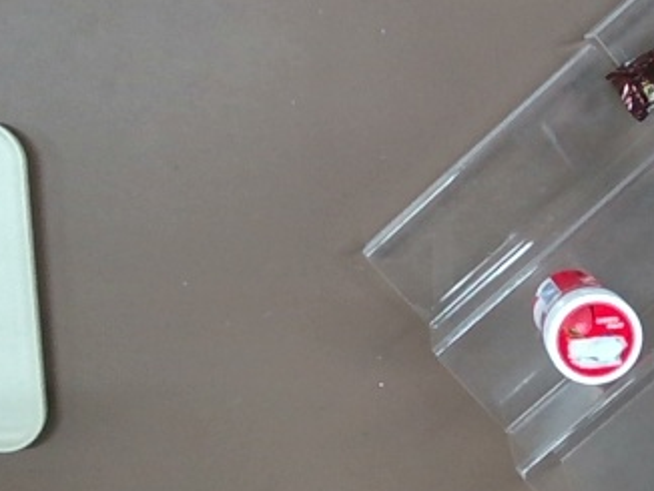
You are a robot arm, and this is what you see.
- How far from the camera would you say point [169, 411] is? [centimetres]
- 65.1 cm, roughly.
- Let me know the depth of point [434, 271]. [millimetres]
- Close to 599 mm.
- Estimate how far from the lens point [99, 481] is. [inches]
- About 26.5 in.
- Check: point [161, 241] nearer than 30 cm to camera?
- no
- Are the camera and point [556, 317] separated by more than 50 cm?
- no
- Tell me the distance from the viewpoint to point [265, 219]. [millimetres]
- I'd say 614 mm.
